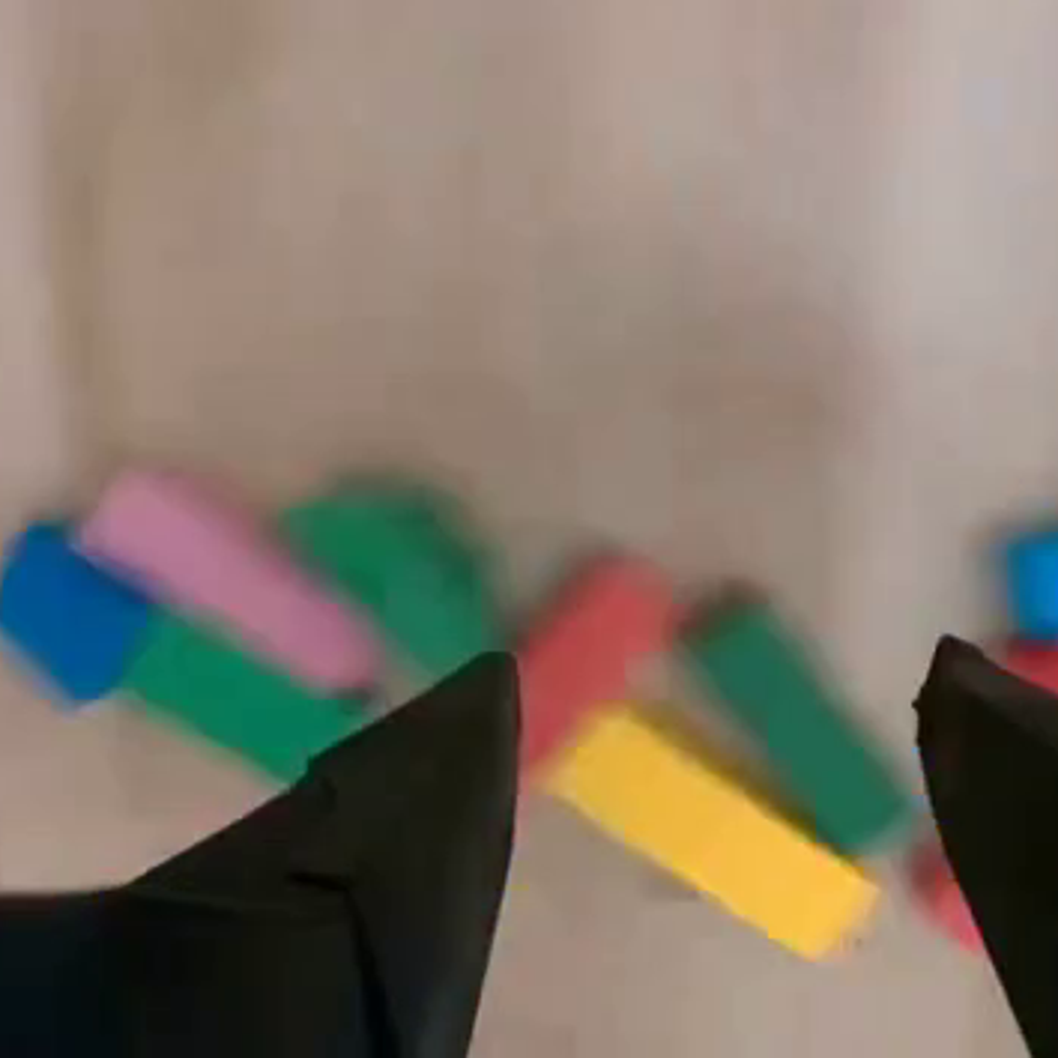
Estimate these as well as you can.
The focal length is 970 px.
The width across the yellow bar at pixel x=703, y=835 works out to 1 inch.
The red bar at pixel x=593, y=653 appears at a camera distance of 10 inches.
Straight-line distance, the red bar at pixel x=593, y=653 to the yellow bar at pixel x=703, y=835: 2 inches.
